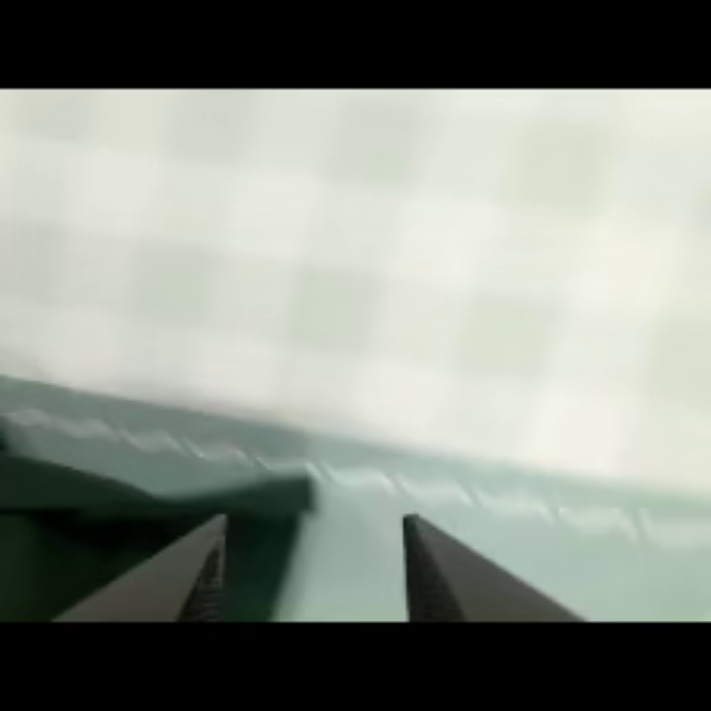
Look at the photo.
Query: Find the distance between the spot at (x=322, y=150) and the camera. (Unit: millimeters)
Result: 338 millimeters, roughly.
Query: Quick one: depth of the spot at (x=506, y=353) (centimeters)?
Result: I'd estimate 33 centimeters.
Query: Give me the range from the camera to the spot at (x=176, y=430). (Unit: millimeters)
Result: Approximately 370 millimeters.
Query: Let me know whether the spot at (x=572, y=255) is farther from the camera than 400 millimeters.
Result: no
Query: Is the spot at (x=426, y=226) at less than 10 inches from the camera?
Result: no
